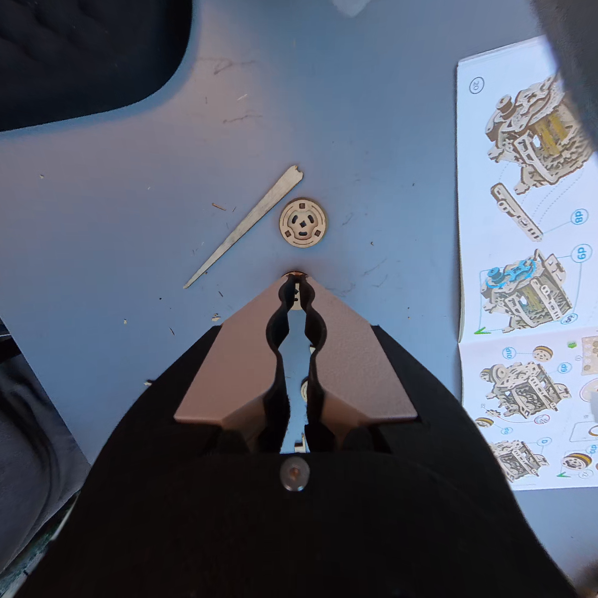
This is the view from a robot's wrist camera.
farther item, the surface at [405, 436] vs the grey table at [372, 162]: the grey table at [372, 162]
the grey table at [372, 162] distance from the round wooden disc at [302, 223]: 49 millimeters
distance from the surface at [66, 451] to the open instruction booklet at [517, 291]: 409 millimeters
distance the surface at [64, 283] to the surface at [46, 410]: 146 millimeters
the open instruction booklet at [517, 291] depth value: 150 millimeters
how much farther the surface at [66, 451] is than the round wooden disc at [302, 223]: 106 millimeters
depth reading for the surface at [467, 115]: 124 millimeters
